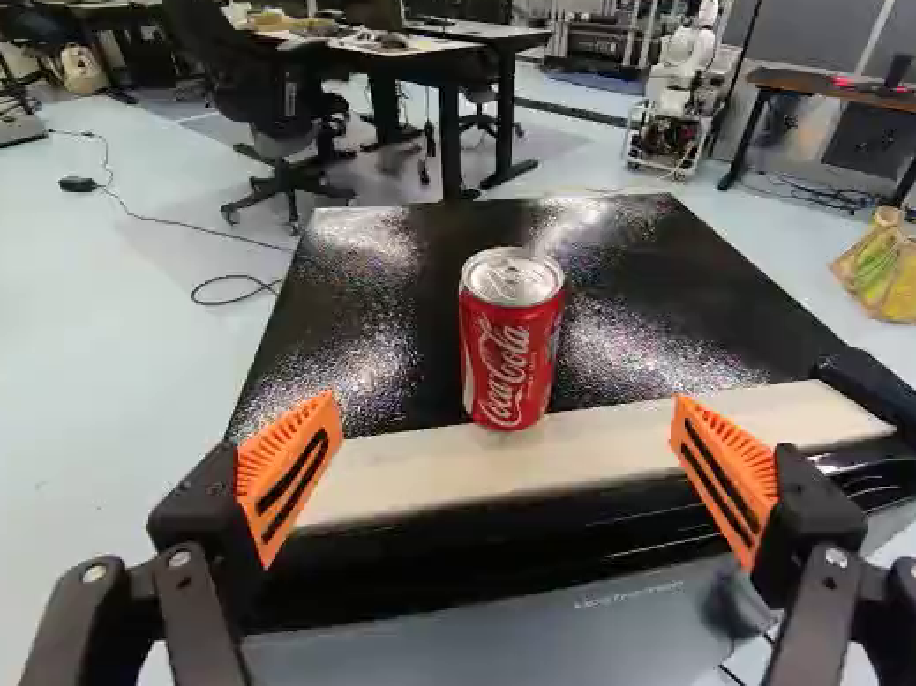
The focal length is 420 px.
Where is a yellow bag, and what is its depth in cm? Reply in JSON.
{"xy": [892, 270], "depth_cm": 167.1}
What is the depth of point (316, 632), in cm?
21.1
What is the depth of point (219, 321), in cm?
149.5
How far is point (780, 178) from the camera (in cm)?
297.8
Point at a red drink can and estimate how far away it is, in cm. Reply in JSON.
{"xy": [512, 348], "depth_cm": 22.0}
